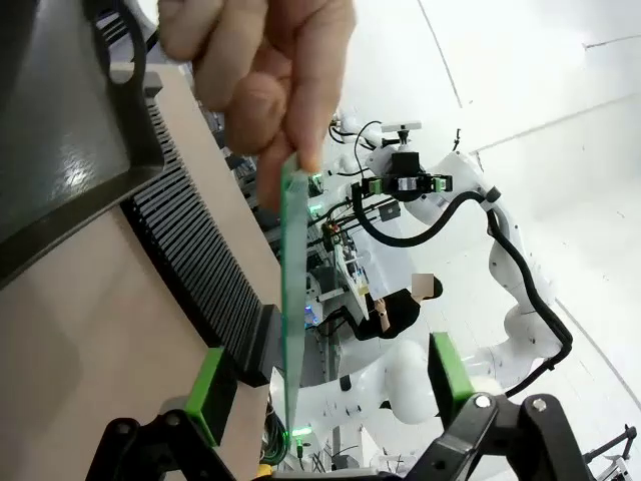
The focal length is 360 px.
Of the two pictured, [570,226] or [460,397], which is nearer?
[460,397]

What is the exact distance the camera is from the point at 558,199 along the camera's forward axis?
14.052 feet

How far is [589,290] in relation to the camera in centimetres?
322.6

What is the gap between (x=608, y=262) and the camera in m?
3.345

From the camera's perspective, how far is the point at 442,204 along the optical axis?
28.08 inches

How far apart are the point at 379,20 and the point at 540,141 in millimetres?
2492

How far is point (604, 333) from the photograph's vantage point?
2757 millimetres

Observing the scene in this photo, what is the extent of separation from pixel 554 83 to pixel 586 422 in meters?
3.814

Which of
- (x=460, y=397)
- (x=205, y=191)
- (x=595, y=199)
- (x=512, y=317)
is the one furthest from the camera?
(x=595, y=199)

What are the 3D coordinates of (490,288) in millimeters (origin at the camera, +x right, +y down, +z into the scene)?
(1889, 351, 3898)

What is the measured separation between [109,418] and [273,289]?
1.788 ft

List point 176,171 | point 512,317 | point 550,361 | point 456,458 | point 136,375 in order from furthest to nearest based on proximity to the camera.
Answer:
point 512,317, point 550,361, point 176,171, point 136,375, point 456,458

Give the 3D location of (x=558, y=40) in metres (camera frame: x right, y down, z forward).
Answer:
(2.827, -2.658, 3.207)

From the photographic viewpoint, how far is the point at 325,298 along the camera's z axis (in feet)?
9.126

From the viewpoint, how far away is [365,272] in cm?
261.5

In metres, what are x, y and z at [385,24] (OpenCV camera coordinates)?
(0.637, -2.576, 3.394)

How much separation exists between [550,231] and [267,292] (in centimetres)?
461.1

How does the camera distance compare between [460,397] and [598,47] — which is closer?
[460,397]

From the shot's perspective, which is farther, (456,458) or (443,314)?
(443,314)

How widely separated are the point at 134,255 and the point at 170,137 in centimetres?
23.2

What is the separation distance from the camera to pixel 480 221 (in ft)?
14.523

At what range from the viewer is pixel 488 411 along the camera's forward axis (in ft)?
0.316

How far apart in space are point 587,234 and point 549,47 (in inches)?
94.95
